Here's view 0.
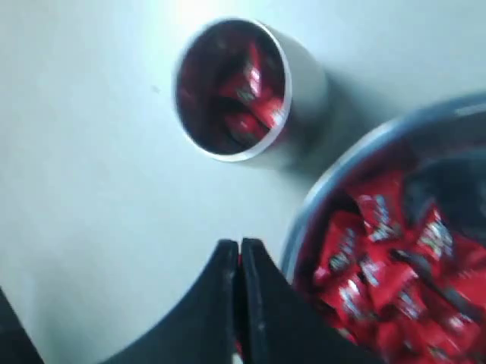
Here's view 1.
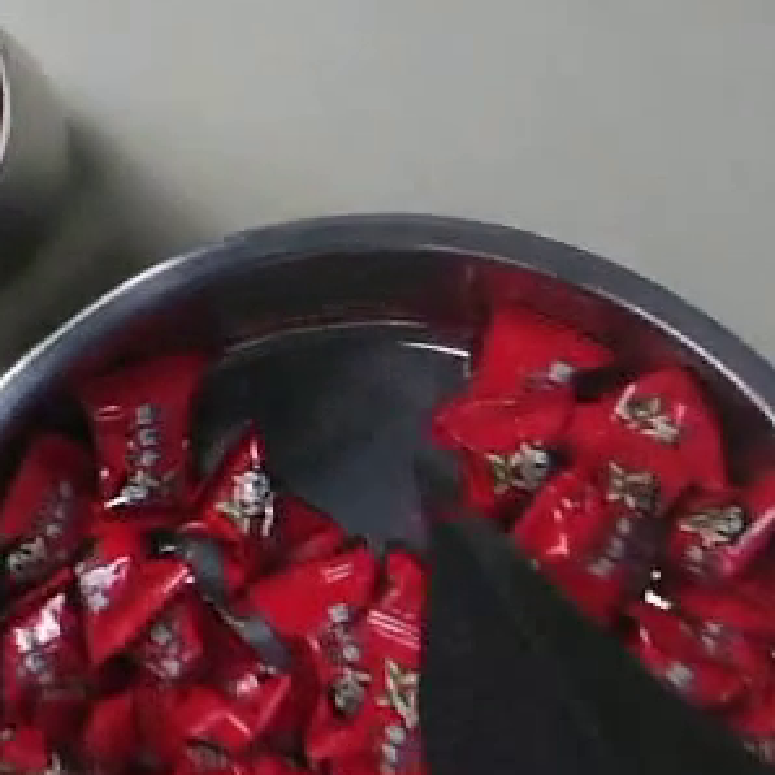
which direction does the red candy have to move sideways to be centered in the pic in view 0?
Left
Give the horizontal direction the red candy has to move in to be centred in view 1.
Right
